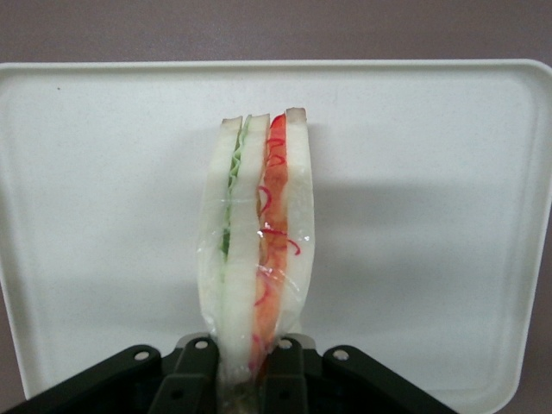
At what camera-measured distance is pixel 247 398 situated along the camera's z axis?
0.375 feet

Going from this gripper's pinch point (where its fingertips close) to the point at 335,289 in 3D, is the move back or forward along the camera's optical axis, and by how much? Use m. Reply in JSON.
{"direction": "forward", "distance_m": 0.084}

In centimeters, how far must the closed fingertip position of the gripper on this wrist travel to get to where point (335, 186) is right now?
10.9

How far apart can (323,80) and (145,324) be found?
0.710ft

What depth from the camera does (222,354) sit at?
120 millimetres

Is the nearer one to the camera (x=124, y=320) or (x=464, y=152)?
(x=464, y=152)

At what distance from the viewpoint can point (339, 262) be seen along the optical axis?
24.2 cm

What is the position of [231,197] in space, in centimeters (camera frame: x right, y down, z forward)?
(-2.2, -0.6, 15.4)

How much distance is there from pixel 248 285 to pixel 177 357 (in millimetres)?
35

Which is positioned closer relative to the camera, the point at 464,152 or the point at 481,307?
the point at 464,152

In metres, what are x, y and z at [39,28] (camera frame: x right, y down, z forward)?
(-0.148, -0.114, 0.207)

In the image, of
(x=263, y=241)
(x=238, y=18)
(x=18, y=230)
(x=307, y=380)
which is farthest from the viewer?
(x=18, y=230)

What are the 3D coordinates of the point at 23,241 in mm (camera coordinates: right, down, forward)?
(-180, 21, 235)

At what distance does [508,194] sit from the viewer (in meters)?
0.233

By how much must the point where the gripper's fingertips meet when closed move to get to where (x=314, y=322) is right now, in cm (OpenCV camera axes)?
(3.9, 3.1, 8.9)

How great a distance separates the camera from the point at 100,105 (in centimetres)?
21.6

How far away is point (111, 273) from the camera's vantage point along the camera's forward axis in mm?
242

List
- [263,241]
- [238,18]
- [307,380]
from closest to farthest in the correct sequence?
1. [307,380]
2. [263,241]
3. [238,18]

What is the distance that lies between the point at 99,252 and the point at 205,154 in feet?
0.344

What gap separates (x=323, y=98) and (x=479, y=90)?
102 millimetres

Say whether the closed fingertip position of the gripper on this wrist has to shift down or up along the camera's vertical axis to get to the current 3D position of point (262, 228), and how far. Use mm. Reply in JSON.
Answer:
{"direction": "up", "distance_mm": 45}

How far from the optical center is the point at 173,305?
0.248 metres

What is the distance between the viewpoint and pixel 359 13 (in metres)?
0.207

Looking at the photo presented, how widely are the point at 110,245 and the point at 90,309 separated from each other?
0.178ft

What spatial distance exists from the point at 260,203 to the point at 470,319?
20.6 cm

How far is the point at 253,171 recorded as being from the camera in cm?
16.4

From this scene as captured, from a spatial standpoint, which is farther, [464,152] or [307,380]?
[464,152]
